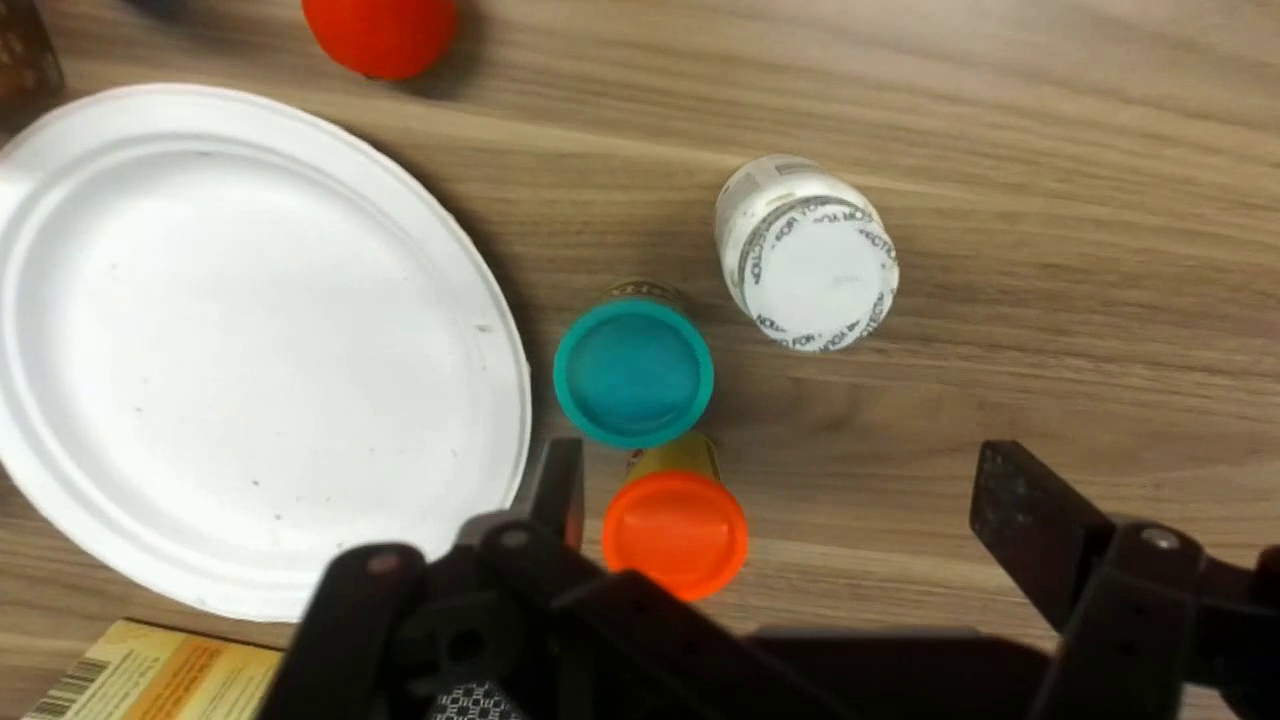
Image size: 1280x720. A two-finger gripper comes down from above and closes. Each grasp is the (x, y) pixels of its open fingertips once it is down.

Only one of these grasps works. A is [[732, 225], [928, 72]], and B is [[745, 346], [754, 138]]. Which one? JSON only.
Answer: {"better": "B", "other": "finger_hits_object"}

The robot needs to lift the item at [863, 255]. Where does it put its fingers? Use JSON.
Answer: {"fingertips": [[707, 311], [894, 177]]}

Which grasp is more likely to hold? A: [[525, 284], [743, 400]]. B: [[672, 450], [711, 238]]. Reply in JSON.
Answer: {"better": "A", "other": "blocked"}

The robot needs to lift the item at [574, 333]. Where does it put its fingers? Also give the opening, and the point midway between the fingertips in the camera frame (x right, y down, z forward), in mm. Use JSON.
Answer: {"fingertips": [[540, 330], [732, 363]], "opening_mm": 68, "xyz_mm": [-3, -6, 258]}

